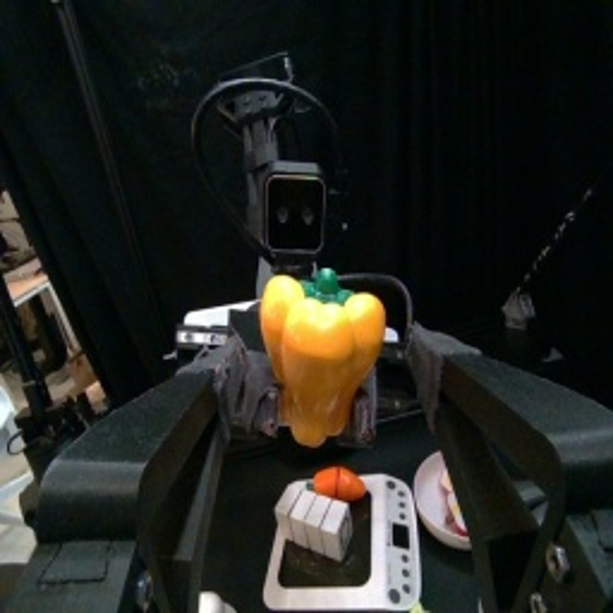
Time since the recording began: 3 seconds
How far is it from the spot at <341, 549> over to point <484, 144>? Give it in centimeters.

59.9 cm

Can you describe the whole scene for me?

Two dark gripper fingers hold up a shiny yellow-orange pepper in front of a black curtain. Below it, a dark surface holds a white toy-like stovetop with a pale sliced block and a small orange-red item on it, next to a white bowl. Behind the pepper stands a robot-like device with a dark screen showing two eye-like shapes.

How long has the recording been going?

3 seconds.

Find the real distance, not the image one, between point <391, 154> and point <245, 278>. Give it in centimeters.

34.4 cm

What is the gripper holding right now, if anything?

It is holding a yellow-orange bell pepper with a green stem, which looks like a toy.

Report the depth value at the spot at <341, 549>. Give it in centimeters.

45.4 cm

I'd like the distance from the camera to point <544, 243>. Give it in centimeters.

68.8 cm

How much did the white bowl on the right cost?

I can't tell what the bowl cost from a photo.

